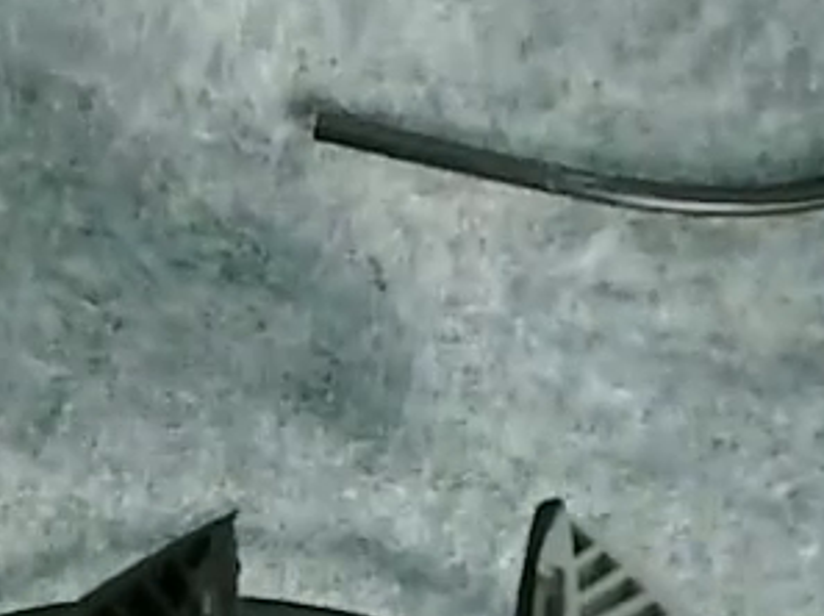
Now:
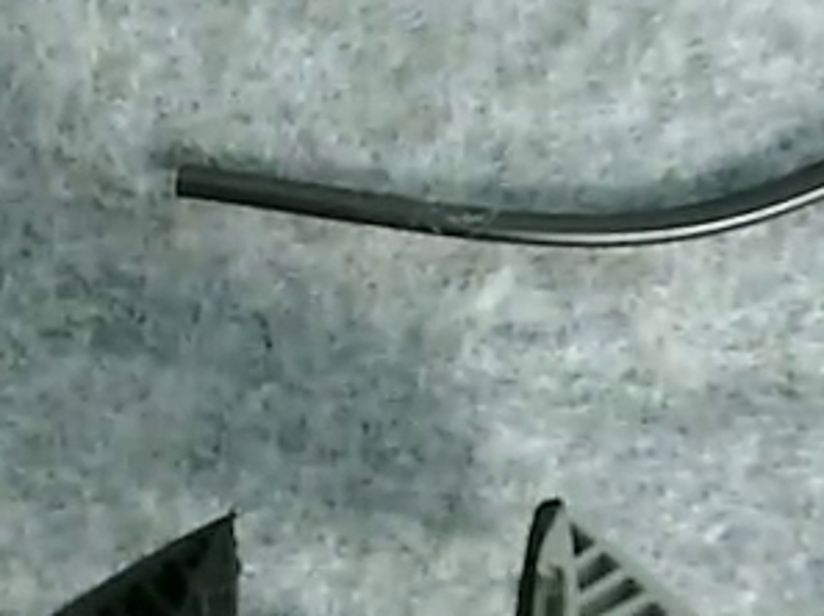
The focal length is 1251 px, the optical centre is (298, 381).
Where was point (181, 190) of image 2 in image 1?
[318, 134]
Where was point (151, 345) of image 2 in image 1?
[272, 282]
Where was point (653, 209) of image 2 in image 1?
[745, 186]
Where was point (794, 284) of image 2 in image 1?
out of view
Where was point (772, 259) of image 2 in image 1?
out of view
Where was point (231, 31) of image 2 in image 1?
out of view
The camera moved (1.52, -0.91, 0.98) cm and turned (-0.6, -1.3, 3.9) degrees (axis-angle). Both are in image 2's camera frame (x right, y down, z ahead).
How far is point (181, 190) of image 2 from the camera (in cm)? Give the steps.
Same point in image 1: (318, 134)
Lens distortion: small
Without the rotation = (318, 134) rotated by (0.6, 1.3, -3.9) degrees = (329, 118)
Shift in x = 329 - 181 = 148 px
Pixels from centre = 329 - 298 = 31 px
Depth = (focal length * move right - pixels from centre * move ahead) / shift = (1251 * 1.52 - 31 * 0.98) / 148 = (1901.52 - 30.38) / 148 = 1871.14 / 148 = 12.6 cm
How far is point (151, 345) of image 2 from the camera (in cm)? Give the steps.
Same point in image 1: (272, 282)
Lens distortion: small
Without the rotation = (272, 282) rotated by (0.6, 1.3, -3.9) degrees = (293, 270)
Shift in x = 293 - 151 = 142 px
Pixels from centre = 293 - 298 = -5 px
Depth = (focal length * move right - pixels from centre * move ahead) / shift = (1251 * 1.52 - (-5) * 0.98) / 142 = (1901.52 - (-4.9)) / 142 = 1906.42 / 142 = 13.4 cm
